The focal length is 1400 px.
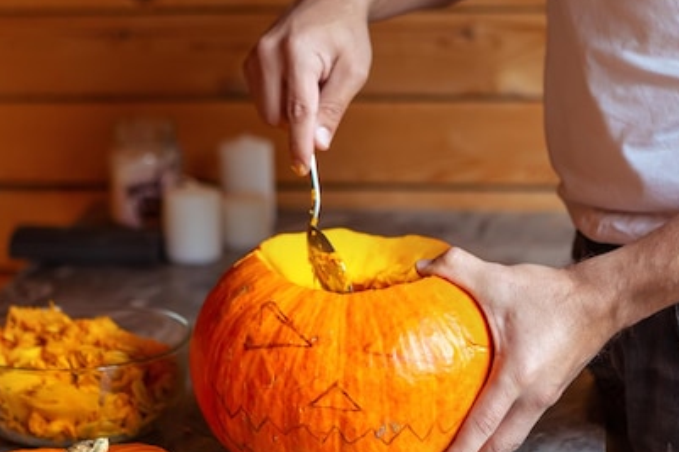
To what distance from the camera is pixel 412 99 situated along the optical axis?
6.42 feet

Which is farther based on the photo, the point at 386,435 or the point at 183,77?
the point at 183,77

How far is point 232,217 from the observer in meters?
1.89

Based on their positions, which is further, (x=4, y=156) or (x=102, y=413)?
(x=4, y=156)

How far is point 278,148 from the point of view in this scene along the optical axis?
2.00 m

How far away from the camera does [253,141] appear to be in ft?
6.29

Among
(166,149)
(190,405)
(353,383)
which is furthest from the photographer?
(166,149)

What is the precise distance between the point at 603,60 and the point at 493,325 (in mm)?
258

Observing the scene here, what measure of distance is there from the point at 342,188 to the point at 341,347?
3.24 feet

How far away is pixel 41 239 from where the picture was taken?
183 centimetres

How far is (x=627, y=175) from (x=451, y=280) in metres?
0.18

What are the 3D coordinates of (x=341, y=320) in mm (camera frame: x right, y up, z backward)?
(1, -70, -1035)

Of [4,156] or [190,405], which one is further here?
[4,156]

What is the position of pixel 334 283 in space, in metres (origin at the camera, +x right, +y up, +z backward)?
(0.00, -0.05, -1.12)

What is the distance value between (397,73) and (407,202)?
0.61ft

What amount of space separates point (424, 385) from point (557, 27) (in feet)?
1.27

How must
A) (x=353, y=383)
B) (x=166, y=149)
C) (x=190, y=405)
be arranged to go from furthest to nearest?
1. (x=166, y=149)
2. (x=190, y=405)
3. (x=353, y=383)

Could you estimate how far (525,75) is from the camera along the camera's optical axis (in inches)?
75.4

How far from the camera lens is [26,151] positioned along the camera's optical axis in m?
2.05

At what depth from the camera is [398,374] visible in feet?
3.34

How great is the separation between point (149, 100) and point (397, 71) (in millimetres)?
358

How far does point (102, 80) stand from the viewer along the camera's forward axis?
6.58ft

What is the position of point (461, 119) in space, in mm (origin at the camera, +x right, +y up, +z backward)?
(170, 149, -1948)
